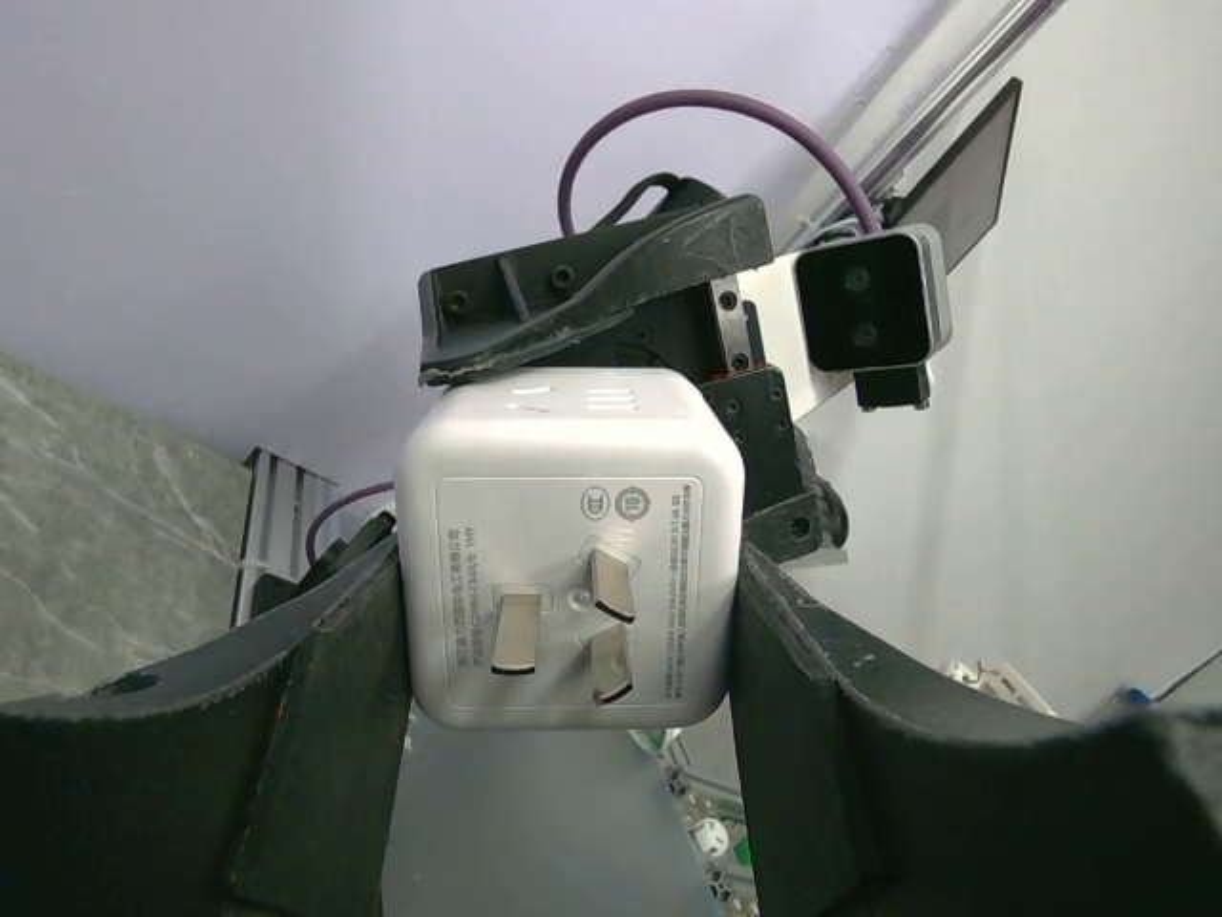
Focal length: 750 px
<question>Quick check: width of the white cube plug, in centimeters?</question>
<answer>5.4 centimetres</answer>
